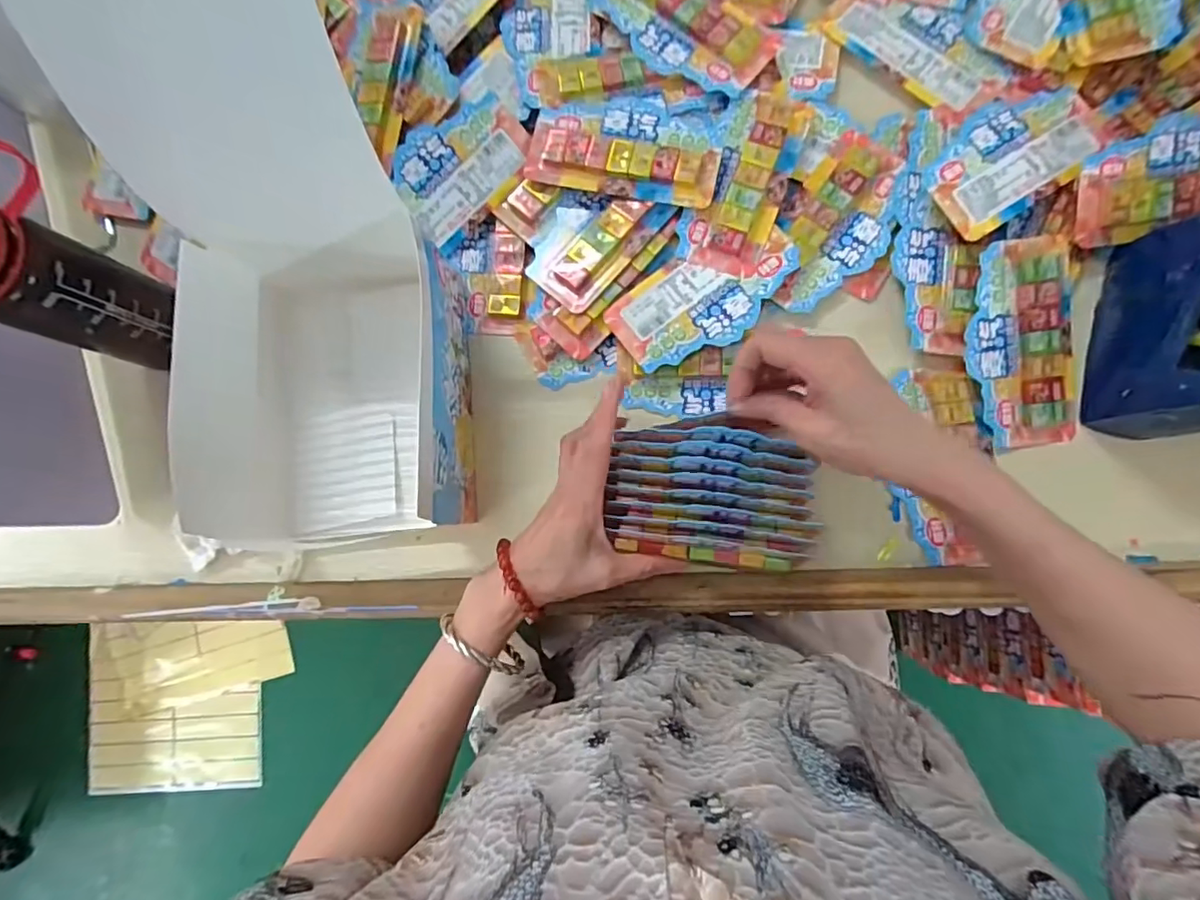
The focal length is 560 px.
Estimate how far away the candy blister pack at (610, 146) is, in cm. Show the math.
Endpoints: (532, 133), (720, 164)
Physical size ≈ 14.7 cm
Size in pixels = √((720 − 532)² + (164 − 133)²) = 191 px
Distance from the camera = focal length × physical size ÷ size in pixels = 560 × 14.7 ÷ 191 = 43.1 cm
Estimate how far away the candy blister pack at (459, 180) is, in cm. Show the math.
Endpoints: (405, 205), (514, 115)
Physical size ≈ 11.1 cm
Size in pixels = √((514 − 405)² + (205 − 115)²) = 141 px
Distance from the camera = focal length × physical size ÷ size in pixels = 560 × 11.1 ÷ 141 = 44.1 cm
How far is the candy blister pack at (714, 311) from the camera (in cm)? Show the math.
Endpoints: (607, 324), (798, 254)
Physical size ≈ 15.4 cm
Size in pixels = √((798 − 607)² + (324 − 254)²) = 203 px
Distance from the camera = focal length × physical size ÷ size in pixels = 560 × 15.4 ÷ 203 = 42.5 cm
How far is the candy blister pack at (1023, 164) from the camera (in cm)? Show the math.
Endpoints: (937, 205), (1082, 100)
Physical size ≈ 13.2 cm
Size in pixels = √((1082 − 937)² + (205 − 100)²) = 179 px
Distance from the camera = focal length × physical size ÷ size in pixels = 560 × 13.2 ÷ 179 = 41.3 cm
